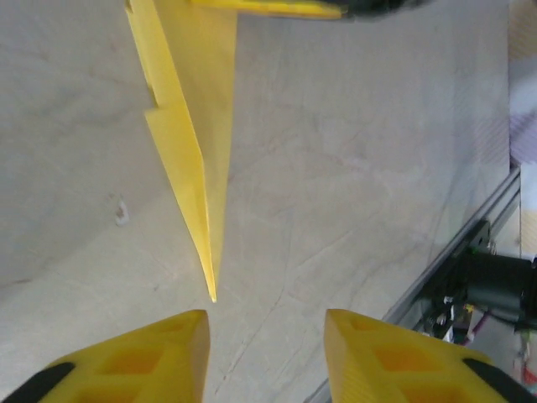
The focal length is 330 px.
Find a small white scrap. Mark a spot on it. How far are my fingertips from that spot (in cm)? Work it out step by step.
Where the fingertips would meet: pixel (266, 327), depth: about 9.3 cm
Small white scrap: pixel (122, 213), depth: about 13.2 cm
Forward = object depth - fingertip depth = 13.2 - 9.3 = 3.9 cm
Right of the fingertips: about -5.8 cm
Down from the fingertips: about -3.1 cm
Distance = sqrt(forward^2 + right^2 + down^2) = sqrt(3.9^2 + (-5.8)^2 + (-3.1)^2) = 7.6 cm
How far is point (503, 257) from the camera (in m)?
0.36
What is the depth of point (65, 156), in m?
0.12
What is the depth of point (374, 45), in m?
0.24
